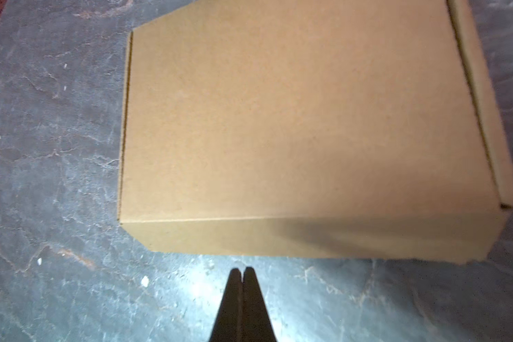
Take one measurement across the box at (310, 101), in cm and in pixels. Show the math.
True size ≈ 19.8 cm
Endpoints: (125, 95), (496, 108)
Size in the image = √((496 − 125)² + (108 − 95)²) = 371 px
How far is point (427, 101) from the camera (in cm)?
9.2
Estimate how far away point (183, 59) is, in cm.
15.7
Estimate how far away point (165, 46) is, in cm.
16.7
